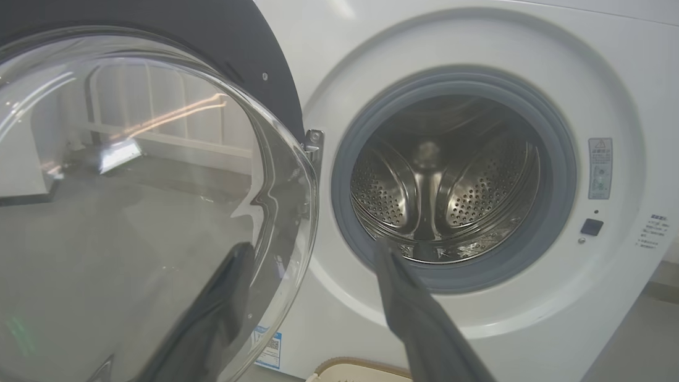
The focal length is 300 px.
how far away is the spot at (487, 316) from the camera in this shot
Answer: 48.1 cm
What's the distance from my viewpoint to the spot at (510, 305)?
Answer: 46.9 cm
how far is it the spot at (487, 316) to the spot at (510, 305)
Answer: 3.8 cm
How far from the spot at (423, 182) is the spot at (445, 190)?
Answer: 3.5 cm
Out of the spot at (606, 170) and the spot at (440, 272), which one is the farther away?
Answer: the spot at (440, 272)
